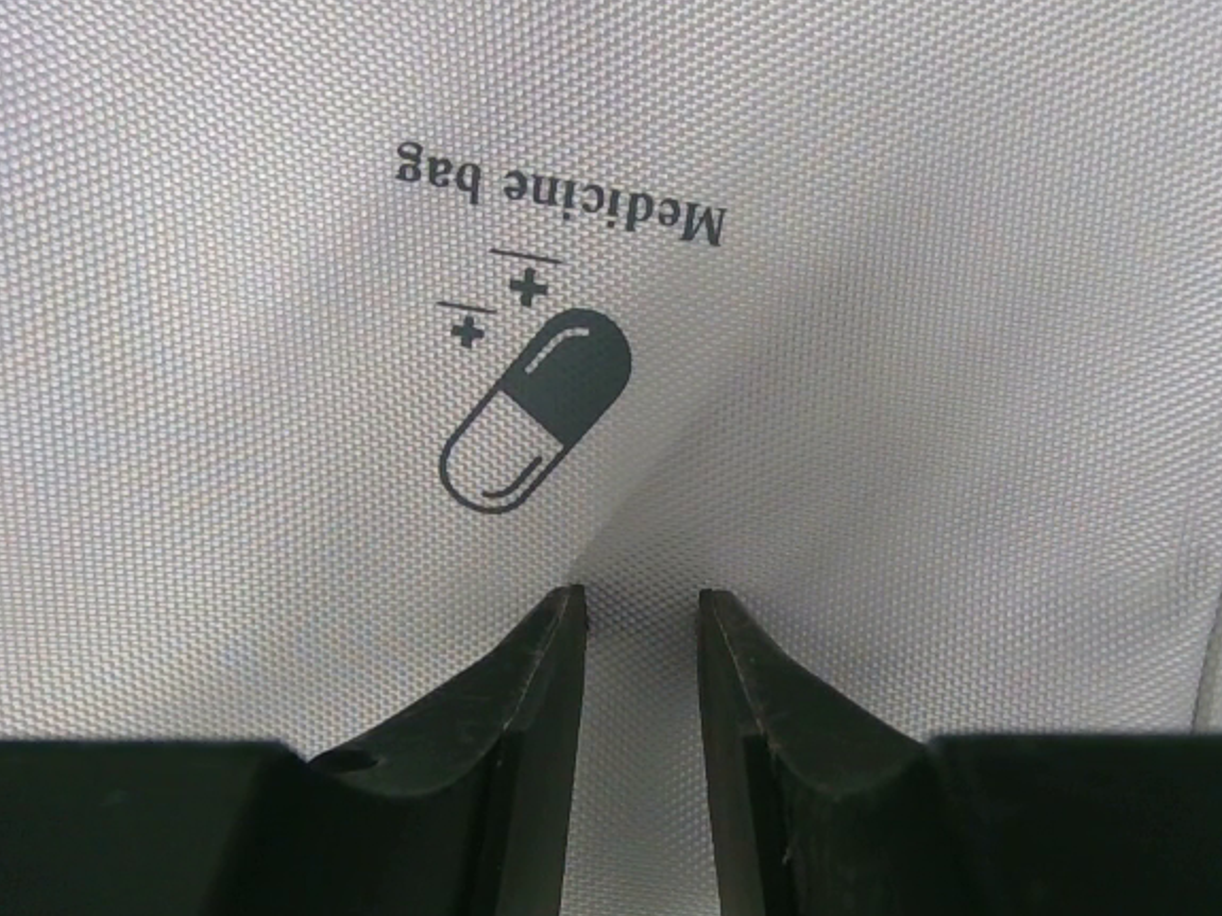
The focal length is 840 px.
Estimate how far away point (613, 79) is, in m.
0.126
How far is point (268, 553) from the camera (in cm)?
13.8
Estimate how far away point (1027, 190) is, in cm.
13.5
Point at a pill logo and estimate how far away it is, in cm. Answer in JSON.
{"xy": [570, 375], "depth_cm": 13.6}
